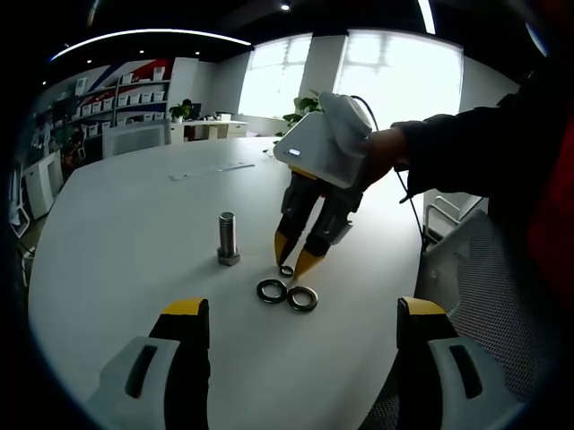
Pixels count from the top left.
In this image, the depth of the small washer at pixel (287, 270) is roughly 24.9 centimeters.
Of the pair pixel (219, 332) and pixel (459, 240), the one farther out is pixel (459, 240).
Looking through the camera, pixel (170, 90) is about 284.1 centimeters away.
By my estimate, pixel (452, 280) is 21.8 centimeters from the camera.
The distance from the camera to pixel (322, 74) is 229.8 centimeters.
Measured point to point, pixel (452, 280) and the small washer at pixel (287, 270) are 26.7 centimeters apart.
Along the camera's viewing axis, pixel (180, 125) is 198.1 centimeters out.
